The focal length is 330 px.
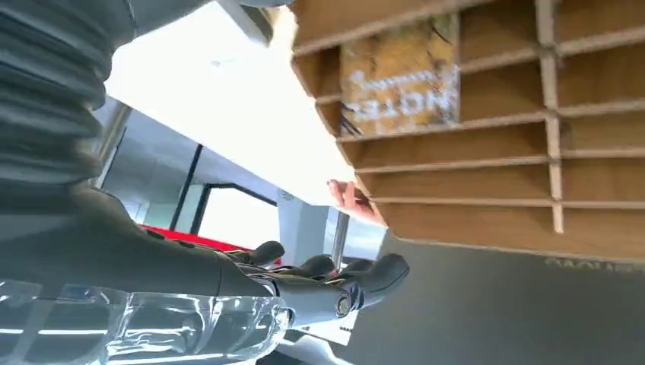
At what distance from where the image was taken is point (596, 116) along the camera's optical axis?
0.432 feet

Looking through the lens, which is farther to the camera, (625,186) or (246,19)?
(246,19)

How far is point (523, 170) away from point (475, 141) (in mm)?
30

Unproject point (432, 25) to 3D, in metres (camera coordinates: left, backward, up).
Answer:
(-0.043, -0.130, 0.063)

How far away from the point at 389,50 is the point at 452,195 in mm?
84

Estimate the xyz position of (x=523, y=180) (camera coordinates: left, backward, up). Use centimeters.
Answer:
(-9.9, -16.1, 0.2)

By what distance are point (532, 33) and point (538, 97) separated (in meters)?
0.025

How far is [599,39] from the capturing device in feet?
0.330

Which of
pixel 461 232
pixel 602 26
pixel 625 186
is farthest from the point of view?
pixel 461 232

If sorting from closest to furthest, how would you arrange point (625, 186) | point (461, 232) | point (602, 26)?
point (602, 26) → point (625, 186) → point (461, 232)

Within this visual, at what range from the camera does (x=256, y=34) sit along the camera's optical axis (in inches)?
9.12

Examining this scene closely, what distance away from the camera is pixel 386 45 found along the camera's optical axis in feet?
0.462

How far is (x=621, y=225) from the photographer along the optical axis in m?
0.155

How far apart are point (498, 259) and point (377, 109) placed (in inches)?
7.97

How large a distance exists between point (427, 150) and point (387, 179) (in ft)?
0.124

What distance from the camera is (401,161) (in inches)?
6.98

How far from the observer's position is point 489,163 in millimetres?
152

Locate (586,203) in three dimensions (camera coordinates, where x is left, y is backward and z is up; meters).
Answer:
(-0.116, -0.143, -0.008)

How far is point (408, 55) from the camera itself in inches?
5.32

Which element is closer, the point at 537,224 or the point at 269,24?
the point at 537,224

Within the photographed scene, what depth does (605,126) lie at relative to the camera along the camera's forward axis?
0.129m
